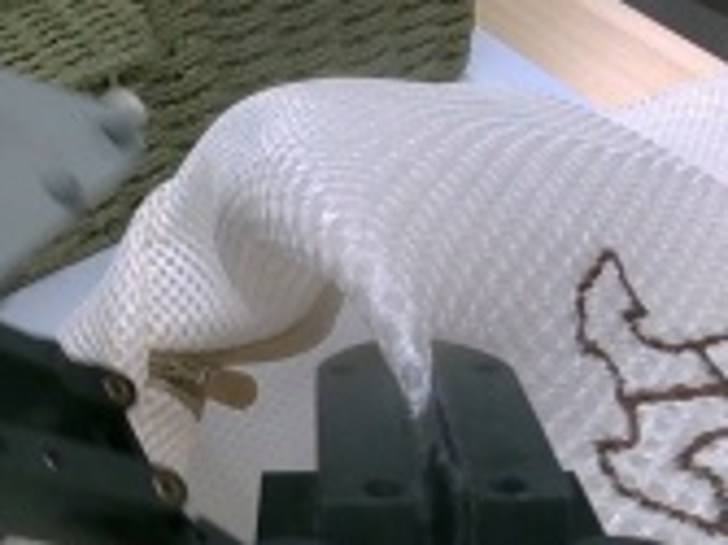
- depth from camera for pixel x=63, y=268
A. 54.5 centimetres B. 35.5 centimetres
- B
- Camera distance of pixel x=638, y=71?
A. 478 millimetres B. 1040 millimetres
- A
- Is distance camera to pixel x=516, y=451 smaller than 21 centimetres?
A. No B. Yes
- B
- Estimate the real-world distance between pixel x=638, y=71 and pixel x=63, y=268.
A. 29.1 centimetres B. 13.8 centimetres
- A
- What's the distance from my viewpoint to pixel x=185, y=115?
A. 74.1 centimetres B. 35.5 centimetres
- B
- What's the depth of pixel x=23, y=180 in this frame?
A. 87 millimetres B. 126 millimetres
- A
